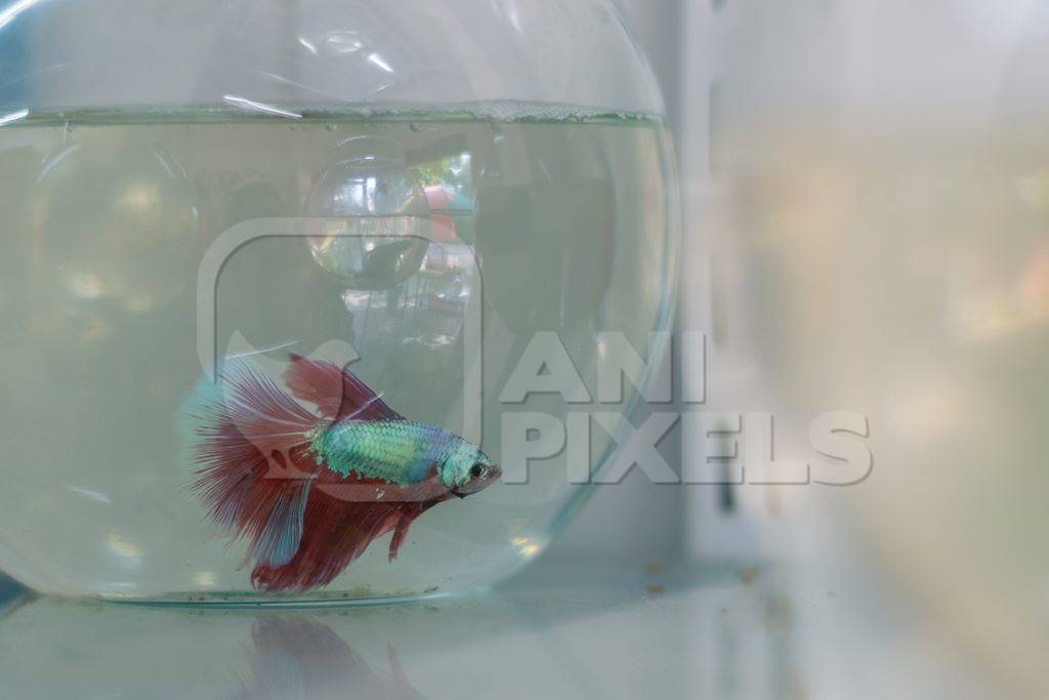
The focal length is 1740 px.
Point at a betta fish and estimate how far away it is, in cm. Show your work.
Pixel: (317, 468)
Edge pixels: (184, 446), (493, 481)
Span in the image = sqrt((493 - 184)^2 + (481 - 446)^2) = 311 px
Real span: about 6.0 cm
Distance from the camera = focal length * real span / span in the image = 1740 * 6.0 / 311 = 33.6 cm
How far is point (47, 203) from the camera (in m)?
0.338
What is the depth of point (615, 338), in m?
0.362
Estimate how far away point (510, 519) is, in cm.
36.5
